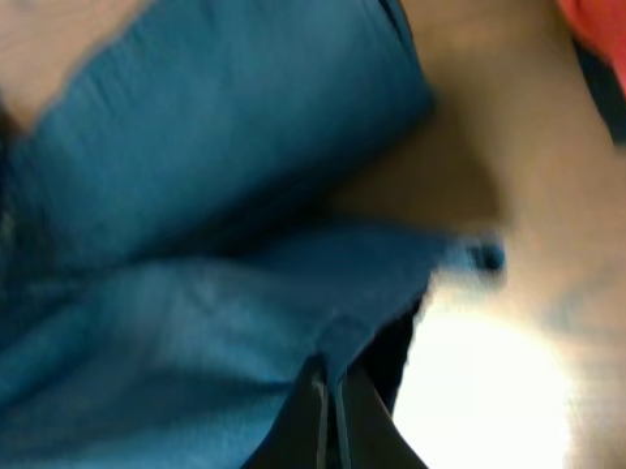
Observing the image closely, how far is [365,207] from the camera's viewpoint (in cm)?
35.5

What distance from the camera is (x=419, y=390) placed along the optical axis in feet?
1.120

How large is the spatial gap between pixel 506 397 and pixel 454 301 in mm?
81

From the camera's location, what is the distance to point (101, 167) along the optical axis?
0.467 meters

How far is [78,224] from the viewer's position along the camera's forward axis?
484mm

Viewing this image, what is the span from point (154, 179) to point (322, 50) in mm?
213

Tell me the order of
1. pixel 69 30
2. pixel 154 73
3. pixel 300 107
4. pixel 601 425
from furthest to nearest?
pixel 69 30, pixel 154 73, pixel 300 107, pixel 601 425

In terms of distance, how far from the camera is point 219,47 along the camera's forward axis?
15.68 inches

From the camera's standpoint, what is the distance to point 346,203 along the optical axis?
362 mm

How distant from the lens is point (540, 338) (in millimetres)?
302

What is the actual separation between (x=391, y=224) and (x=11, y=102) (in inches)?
20.24

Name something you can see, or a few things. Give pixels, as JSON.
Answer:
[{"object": "shorts", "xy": [217, 327]}]

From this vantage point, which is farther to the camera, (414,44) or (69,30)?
(69,30)

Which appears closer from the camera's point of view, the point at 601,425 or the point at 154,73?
the point at 601,425

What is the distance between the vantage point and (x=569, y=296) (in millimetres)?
294

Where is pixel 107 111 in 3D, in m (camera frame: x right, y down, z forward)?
(-0.220, -0.133, 0.460)

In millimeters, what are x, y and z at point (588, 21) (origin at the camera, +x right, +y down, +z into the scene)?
(181, -140, 267)

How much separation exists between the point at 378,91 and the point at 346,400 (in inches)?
12.23
